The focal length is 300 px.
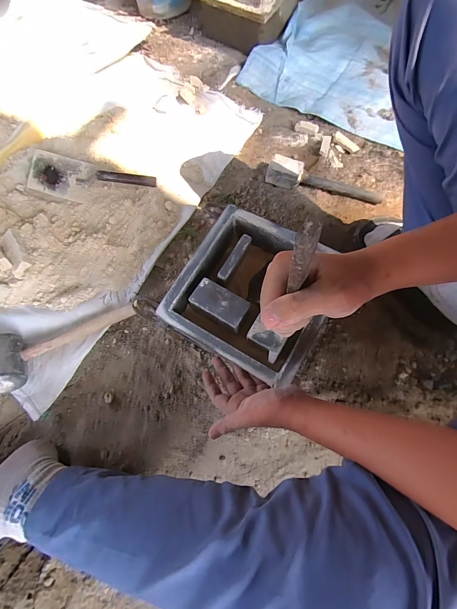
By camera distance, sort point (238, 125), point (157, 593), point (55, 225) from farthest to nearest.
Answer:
point (238, 125), point (55, 225), point (157, 593)

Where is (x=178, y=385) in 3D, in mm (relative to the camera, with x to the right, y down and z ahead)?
(-96, 153, 574)

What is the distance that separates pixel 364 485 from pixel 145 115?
2.919ft

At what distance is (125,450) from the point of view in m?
0.54

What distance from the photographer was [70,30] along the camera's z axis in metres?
0.86

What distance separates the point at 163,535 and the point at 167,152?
2.463ft

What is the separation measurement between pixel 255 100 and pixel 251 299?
605mm

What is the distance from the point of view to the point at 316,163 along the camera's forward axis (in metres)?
0.72

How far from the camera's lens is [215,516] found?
0.34 metres

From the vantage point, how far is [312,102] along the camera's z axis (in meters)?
0.78

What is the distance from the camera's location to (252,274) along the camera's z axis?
22.61 inches

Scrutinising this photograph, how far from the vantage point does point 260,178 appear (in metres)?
0.71

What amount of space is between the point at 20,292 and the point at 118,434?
0.35m

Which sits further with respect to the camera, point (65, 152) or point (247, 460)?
point (65, 152)

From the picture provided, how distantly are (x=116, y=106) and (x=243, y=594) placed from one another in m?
0.99

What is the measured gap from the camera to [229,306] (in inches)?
19.19

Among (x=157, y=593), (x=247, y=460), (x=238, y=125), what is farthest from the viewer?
(x=238, y=125)

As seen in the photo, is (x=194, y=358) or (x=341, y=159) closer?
(x=194, y=358)

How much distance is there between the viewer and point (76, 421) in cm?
56.9

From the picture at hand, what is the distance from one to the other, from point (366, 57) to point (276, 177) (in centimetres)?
47.9

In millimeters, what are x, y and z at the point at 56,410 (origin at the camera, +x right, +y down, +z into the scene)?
(-327, 199, 574)

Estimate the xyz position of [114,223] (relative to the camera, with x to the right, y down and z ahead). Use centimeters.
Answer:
(-26.1, -18.6, 67.4)

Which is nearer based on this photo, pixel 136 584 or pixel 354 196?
pixel 136 584
